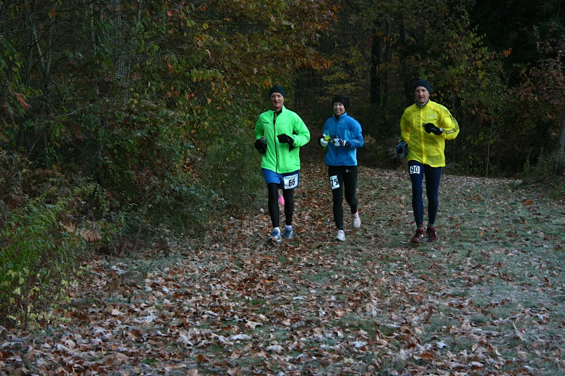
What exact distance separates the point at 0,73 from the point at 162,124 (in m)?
2.16

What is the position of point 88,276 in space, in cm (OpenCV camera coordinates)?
(-208, 95, 621)

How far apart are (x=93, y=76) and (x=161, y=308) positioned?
3848 millimetres

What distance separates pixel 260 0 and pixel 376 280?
6.69 metres

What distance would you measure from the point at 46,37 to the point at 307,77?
29384 millimetres

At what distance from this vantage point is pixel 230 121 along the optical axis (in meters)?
12.5

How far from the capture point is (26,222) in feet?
18.4

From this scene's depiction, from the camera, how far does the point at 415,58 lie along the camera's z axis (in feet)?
72.9

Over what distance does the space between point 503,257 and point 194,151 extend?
5.59 metres

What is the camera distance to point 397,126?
79.7ft

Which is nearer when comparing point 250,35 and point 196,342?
point 196,342

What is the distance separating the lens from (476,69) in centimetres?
2077

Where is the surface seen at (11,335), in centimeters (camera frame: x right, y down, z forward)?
(-215, 117, 460)

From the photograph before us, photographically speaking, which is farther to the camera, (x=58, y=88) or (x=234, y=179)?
(x=234, y=179)

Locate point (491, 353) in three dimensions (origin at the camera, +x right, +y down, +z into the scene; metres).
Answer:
(1.61, 1.28, 4.47)

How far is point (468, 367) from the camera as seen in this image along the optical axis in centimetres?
424

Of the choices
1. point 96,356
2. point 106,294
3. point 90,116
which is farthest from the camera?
point 90,116

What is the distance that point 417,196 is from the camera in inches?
344

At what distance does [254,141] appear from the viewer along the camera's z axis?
13391 millimetres

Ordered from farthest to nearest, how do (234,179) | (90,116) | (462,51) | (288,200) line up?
(462,51) → (234,179) → (288,200) → (90,116)

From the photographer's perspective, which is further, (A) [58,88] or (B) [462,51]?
(B) [462,51]

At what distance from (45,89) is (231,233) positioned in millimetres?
3595

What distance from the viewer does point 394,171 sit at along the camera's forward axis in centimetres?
1939
